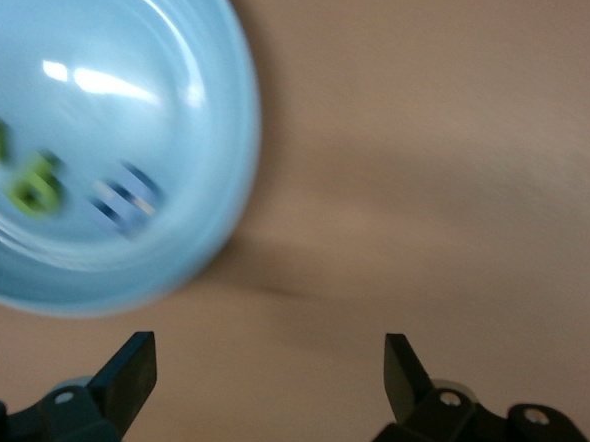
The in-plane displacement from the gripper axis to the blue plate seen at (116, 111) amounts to 3.1 inches to the left and 4.3 inches up.
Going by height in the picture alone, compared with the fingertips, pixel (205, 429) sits lower.
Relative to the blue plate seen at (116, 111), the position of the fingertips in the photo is lower.
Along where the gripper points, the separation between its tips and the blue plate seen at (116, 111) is 1.6 inches.
